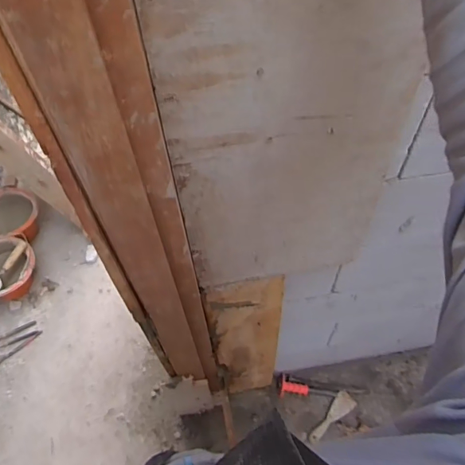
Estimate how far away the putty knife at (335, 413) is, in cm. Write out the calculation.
Edges: (308, 440), (351, 397)
Physical span across the line of sight ≈ 21.0 cm
Apparent span = √((351 - 308)² + (440 - 397)²) = 61 px
Focal length ≈ 440 px
Distance from the camera = focal length × physical span / apparent span = 440 × 21.0 / 61 = 151.5 cm
